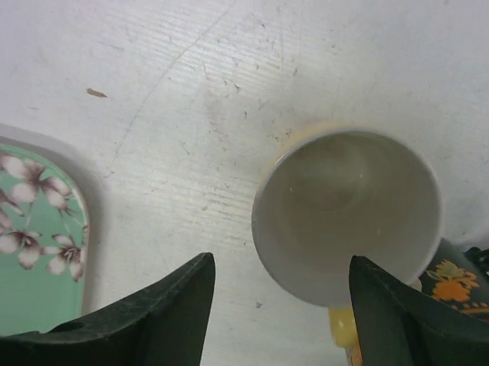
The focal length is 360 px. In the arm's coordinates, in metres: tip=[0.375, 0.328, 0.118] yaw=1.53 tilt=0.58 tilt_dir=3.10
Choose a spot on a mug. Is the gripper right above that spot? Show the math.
Mug: at (346, 192)
Spot straight below the gripper: (281, 254)
Error right in the image ≈ 0.042 m
Error up in the image ≈ 0.007 m
Image right, in the arm's axes = (cos(yaw), sin(yaw)) = (cos(1.53), sin(1.53)) = (0.041, 0.999)
Image up, in the arm's axes = (-sin(yaw), cos(yaw)) = (-0.999, 0.041)
Move = error right × image right + error up × image up = 0.042 × (0.041, 0.999) + 0.007 × (-0.999, 0.041) = (-0.005, 0.042) m
New position = tip + move = (0.375, 0.328) + (-0.005, 0.042) = (0.370, 0.370) m
Length of the move = √((-0.005)² + 0.042²) = 0.042 m
Lined up (within 0.02 m)? 0.042 ≥ 0.02, so no
